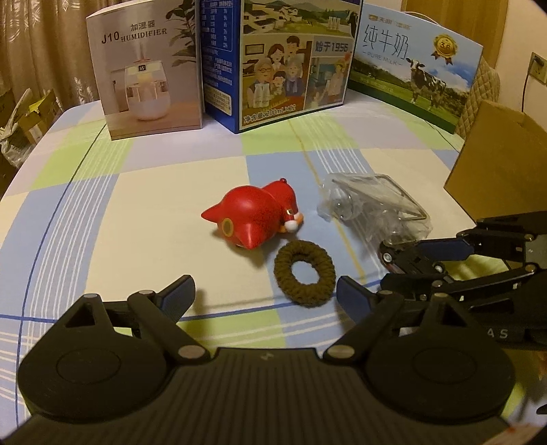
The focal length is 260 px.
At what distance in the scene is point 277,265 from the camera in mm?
172

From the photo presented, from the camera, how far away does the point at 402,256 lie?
17.8 cm

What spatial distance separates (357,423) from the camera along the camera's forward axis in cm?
3.6

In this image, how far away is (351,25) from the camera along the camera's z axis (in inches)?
11.33

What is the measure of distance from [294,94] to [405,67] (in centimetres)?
25.9

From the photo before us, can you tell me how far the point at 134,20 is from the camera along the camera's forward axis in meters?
0.186

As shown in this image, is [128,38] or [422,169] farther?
[422,169]

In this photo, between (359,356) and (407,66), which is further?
(407,66)

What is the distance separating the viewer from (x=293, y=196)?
199mm

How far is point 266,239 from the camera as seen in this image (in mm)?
173

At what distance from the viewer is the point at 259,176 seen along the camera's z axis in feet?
0.833

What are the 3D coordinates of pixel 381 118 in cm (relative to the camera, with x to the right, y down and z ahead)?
(19.3, -16.8, 38.1)

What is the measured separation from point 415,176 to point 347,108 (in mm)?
184

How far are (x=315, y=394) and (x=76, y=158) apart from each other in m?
0.364

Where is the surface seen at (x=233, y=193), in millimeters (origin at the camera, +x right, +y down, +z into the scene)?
(-24, -17, 176)

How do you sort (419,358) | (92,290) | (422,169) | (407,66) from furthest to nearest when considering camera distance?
(407,66) > (422,169) > (92,290) > (419,358)

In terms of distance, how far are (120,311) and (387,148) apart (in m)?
0.348

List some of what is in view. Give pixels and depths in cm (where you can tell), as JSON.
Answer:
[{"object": "clear plastic packet", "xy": [376, 209]}, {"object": "humidifier box", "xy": [147, 68], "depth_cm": 23.5}, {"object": "brown cardboard box", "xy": [503, 157]}, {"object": "blue milk carton box", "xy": [280, 62], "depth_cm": 27.1}, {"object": "brown hair tie", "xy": [304, 277]}, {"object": "checked tablecloth", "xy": [154, 212], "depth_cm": 21.3}]
